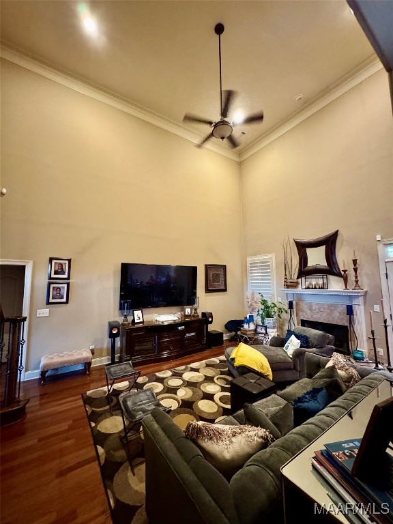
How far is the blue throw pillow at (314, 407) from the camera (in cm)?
155.5
